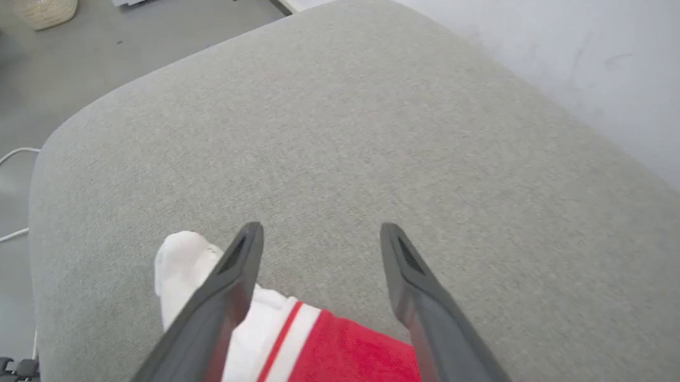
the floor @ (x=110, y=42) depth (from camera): 1143 millimetres
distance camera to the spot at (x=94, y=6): 1341 millimetres
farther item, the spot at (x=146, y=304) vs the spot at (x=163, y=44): the spot at (x=163, y=44)
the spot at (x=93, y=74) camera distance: 1035 millimetres
